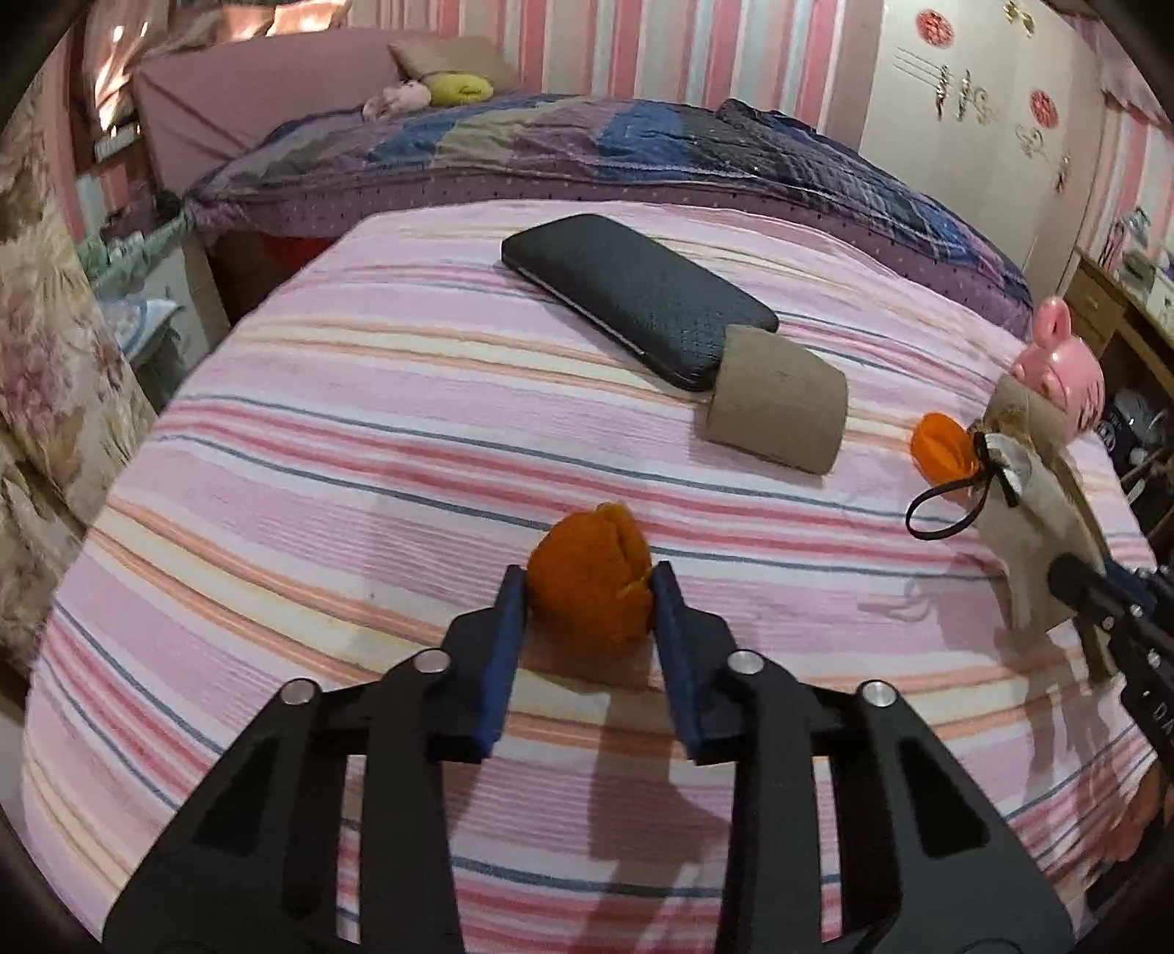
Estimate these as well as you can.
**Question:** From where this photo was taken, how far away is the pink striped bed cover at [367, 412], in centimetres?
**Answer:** Roughly 17 centimetres

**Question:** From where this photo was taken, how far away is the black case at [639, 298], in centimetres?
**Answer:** Roughly 21 centimetres

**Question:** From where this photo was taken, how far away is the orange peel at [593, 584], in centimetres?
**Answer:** Roughly 11 centimetres

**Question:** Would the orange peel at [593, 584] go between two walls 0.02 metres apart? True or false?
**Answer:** False

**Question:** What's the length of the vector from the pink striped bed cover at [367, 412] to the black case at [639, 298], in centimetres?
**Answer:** Roughly 14 centimetres

